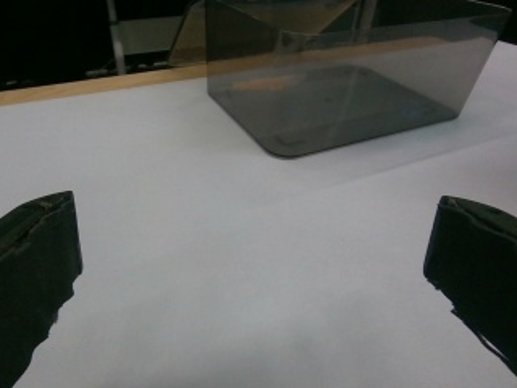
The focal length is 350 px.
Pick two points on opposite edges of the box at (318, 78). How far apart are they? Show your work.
Real size ≈ 25.5 cm
Edge pixels: (209, 78), (477, 78)
Apparent size = 477 - 209 = 268 px
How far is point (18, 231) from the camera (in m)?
0.067
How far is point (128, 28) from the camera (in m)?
1.594
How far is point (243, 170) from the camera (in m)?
0.280
